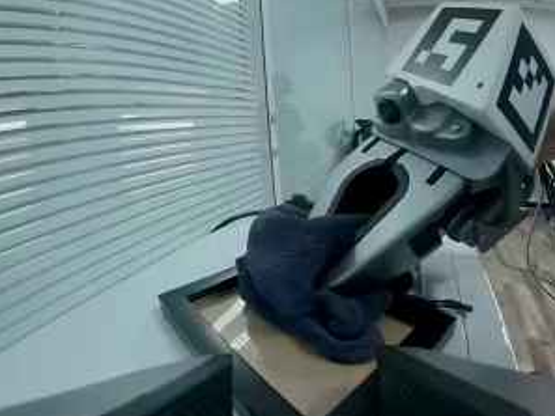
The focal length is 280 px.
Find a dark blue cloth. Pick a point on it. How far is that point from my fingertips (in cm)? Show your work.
Where the fingertips would meet: pixel (314, 336), depth: about 11.0 cm
Dark blue cloth: pixel (292, 250), depth: about 16.0 cm
Ahead = object depth - fingertip depth = 16.0 - 11.0 = 5.0 cm
Right of the fingertips: about -0.9 cm
Down from the fingertips: about -2.8 cm
Distance = sqrt(ahead^2 + right^2 + down^2) = sqrt(5.0^2 + (-0.9)^2 + (-2.8)^2) = 5.8 cm
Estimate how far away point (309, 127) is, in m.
1.017
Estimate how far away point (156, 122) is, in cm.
44.8
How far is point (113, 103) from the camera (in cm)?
37.0
